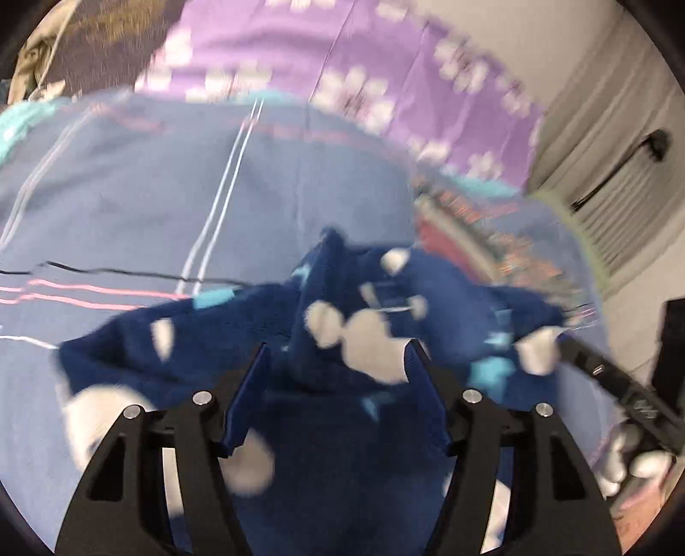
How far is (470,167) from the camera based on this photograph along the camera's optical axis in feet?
2.729

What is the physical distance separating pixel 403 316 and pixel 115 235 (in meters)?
0.292

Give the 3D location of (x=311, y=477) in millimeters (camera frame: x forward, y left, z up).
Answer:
(100, 13, -95)

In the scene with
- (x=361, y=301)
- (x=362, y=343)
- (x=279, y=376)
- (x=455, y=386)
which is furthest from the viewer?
(x=361, y=301)

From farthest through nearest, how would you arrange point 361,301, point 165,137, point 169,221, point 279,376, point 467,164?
point 467,164 → point 165,137 → point 169,221 → point 361,301 → point 279,376

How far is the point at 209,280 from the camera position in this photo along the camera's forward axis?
8.16 inches

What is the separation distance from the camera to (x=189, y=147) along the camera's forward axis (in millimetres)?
311

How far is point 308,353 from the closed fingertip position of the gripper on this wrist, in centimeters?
2.7

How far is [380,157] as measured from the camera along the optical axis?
0.443m

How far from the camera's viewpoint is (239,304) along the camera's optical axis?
0.167 meters

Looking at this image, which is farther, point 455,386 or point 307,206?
point 307,206

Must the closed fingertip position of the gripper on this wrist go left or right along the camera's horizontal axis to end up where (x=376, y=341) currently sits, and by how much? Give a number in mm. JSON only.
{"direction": "right", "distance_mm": 25}

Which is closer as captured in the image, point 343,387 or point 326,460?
point 326,460

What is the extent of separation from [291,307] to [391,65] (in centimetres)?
80.6

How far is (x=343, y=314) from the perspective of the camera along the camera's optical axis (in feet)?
0.583

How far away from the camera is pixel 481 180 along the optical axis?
785 millimetres

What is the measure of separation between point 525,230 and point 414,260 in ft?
1.873

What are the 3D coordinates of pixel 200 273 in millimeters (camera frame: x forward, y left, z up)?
(212, 124, 5)

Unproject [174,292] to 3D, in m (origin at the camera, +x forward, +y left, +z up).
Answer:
(0.176, 0.127, -0.010)

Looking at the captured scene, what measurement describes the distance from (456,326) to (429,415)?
0.480 ft

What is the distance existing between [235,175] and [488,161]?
94.3 cm

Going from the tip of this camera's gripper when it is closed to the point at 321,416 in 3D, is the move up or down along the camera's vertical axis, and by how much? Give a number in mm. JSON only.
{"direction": "down", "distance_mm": 37}

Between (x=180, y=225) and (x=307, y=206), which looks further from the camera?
(x=307, y=206)

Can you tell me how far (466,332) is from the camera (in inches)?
8.02

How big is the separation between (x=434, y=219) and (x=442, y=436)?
37.1 cm

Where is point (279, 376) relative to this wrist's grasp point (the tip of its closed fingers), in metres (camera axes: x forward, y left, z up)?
(0.010, 0.034, -0.020)

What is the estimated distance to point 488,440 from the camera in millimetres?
54
